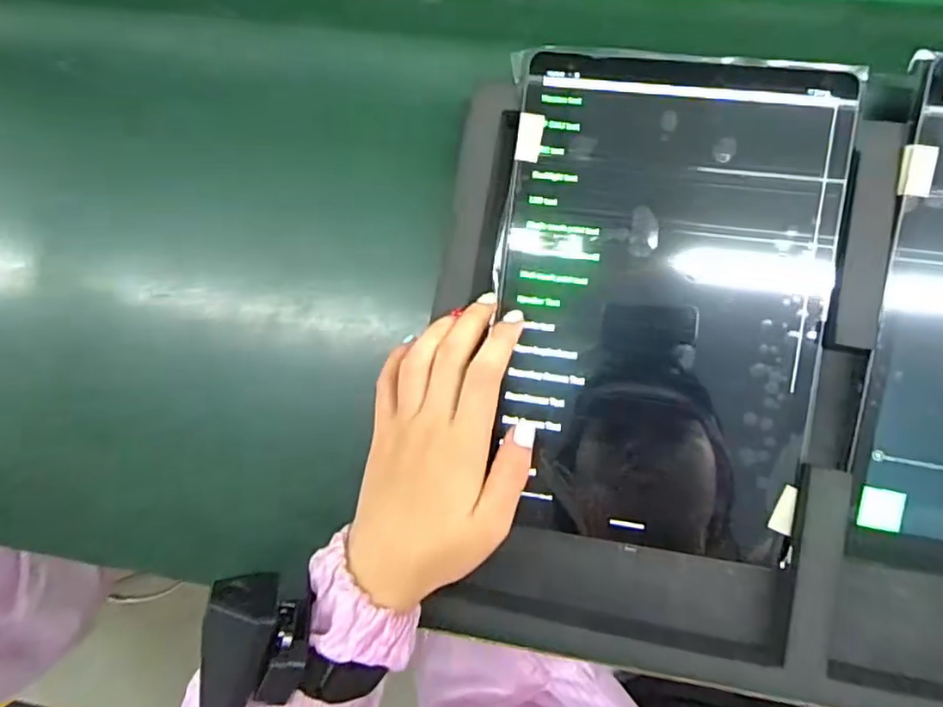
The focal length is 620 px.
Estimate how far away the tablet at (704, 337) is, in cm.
32.9
